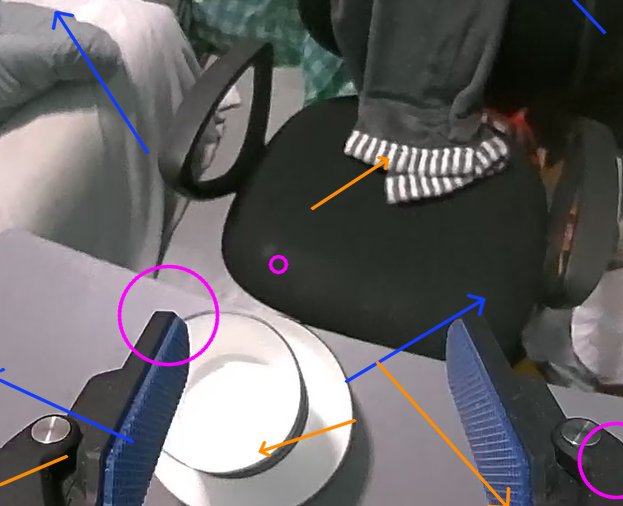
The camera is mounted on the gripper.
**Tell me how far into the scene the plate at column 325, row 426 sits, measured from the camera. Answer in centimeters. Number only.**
39

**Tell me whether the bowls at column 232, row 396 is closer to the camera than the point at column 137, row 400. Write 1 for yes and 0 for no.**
0

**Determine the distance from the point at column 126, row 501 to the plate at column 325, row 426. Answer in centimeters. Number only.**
32

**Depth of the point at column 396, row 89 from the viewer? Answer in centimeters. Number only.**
81

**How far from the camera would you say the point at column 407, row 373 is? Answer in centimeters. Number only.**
45

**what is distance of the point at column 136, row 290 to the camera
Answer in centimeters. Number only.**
51

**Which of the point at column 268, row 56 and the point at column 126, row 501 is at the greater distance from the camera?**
point at column 268, row 56

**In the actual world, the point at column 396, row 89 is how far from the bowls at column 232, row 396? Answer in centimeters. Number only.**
62

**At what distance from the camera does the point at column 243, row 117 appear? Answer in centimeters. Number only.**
148

